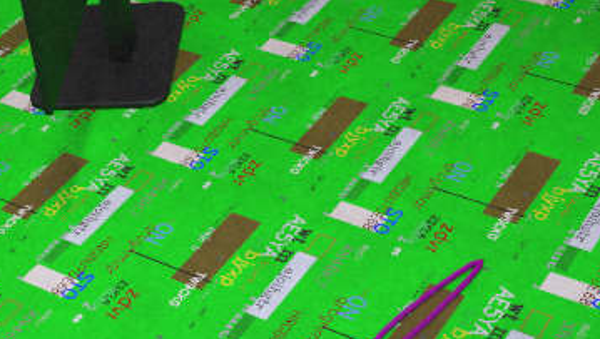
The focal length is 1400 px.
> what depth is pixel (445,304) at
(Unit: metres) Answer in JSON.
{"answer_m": 1.35}
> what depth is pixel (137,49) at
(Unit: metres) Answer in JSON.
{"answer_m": 1.71}
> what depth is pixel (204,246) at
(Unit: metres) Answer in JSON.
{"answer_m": 1.44}
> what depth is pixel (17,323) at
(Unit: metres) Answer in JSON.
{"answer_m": 1.37}
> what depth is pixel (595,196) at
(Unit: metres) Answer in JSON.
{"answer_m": 1.46}
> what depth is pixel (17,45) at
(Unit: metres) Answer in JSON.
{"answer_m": 1.76}
